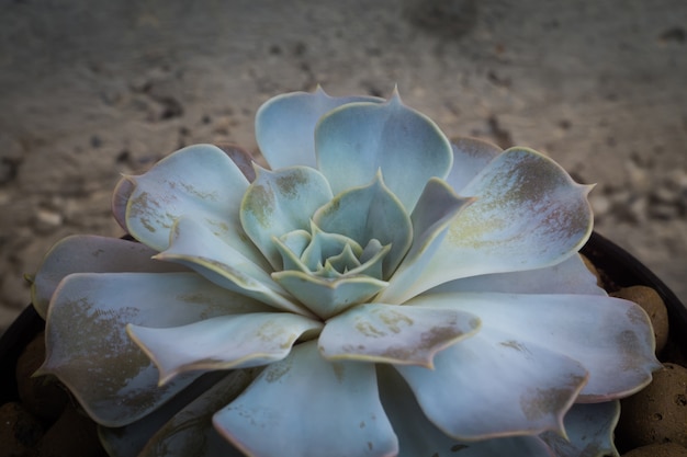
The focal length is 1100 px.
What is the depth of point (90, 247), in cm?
27.2
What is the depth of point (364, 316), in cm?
24.2
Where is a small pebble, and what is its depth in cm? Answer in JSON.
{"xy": [651, 310], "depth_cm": 28.6}
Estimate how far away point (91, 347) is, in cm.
24.6
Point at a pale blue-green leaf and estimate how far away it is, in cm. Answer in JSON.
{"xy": [571, 332], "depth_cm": 25.2}
